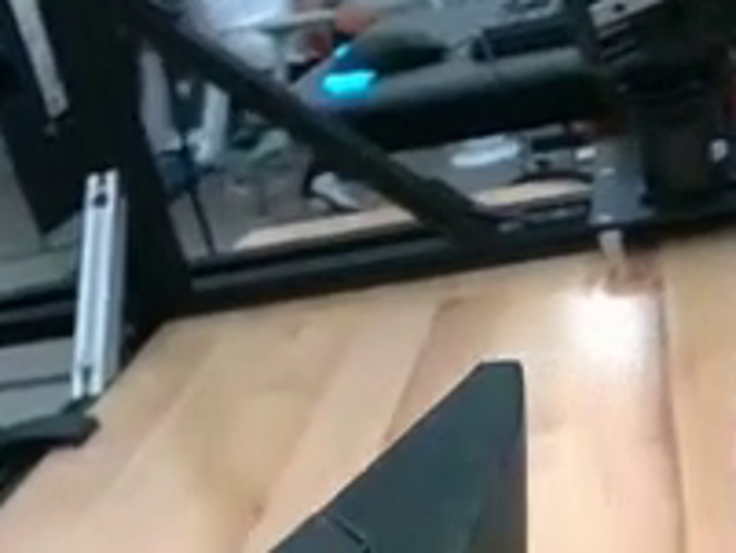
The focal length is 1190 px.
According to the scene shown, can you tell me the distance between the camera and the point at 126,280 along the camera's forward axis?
0.804 metres

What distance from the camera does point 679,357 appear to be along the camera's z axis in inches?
22.72

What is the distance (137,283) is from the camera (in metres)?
0.807

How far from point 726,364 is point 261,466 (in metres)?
0.226

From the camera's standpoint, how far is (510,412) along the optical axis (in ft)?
0.309

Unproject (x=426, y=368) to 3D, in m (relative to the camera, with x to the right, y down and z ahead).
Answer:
(0.033, 0.048, 0.639)

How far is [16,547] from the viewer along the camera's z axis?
564 millimetres

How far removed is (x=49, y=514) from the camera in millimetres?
587

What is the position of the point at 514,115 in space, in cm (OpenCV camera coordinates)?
(12.7, -13.8, 100.5)

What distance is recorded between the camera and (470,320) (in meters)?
0.685

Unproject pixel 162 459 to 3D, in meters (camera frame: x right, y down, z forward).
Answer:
(-0.098, 0.089, 0.613)

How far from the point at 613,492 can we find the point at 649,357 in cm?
12.4

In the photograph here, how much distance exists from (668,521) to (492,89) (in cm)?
61.3

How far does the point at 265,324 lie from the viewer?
0.763 m

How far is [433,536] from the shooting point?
0.236 feet
